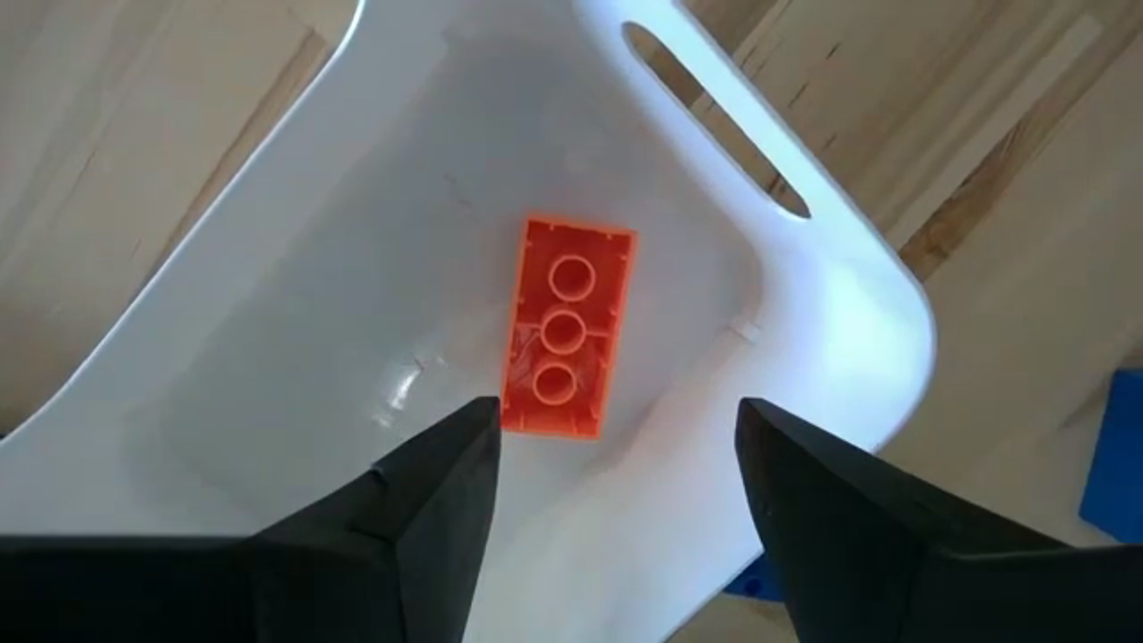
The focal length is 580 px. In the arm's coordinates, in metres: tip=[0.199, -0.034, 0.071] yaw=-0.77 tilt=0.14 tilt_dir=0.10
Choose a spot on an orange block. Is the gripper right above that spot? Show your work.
Orange block: at (577, 256)
Going straight down, the gripper lands at: (593, 345)
Gap right in the picture ≈ -0.005 m
Gap up in the picture ≈ 0.025 m
Picture right, in the arm's axes = (cos(yaw), sin(yaw)) = (cos(-0.77), sin(-0.77)) = (0.718, -0.696)
Picture up, in the arm's axes = (-sin(yaw), cos(yaw)) = (0.696, 0.718)
Move = gap right * picture right + gap up * picture up = -0.005 * (0.718, -0.696) + 0.025 * (0.696, 0.718) = (0.014, 0.021) m
Goal = tip + move = (0.199, -0.034) + (0.014, 0.021) = (0.213, -0.013) m
Distance to move = sqrt(0.014^2 + 0.021^2) = 0.025 m
Lined up (within 0.02 m)? 0.025 >= 0.02, so no
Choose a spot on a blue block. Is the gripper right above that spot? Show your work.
Blue block: at (1113, 493)
Going straight down, the gripper lands at: (593, 345)
Gap right in the picture ≈ 0.201 m
Gap up in the picture ≈ -0.070 m
Picture right, in the arm's axes = (cos(yaw), sin(yaw)) = (cos(-0.77), sin(-0.77)) = (0.718, -0.696)
Picture up, in the arm's axes = (-sin(yaw), cos(yaw)) = (0.696, 0.718)
Move = gap right * picture right + gap up * picture up = 0.201 * (0.718, -0.696) + (-0.070) * (0.696, 0.718) = (0.096, -0.190) m
Goal = tip + move = (0.199, -0.034) + (0.096, -0.190) = (0.295, -0.224) m
Distance to move = sqrt(0.096^2 + (-0.190)^2) = 0.213 m
Lined up (within 0.02 m)? 0.213 >= 0.02, so no
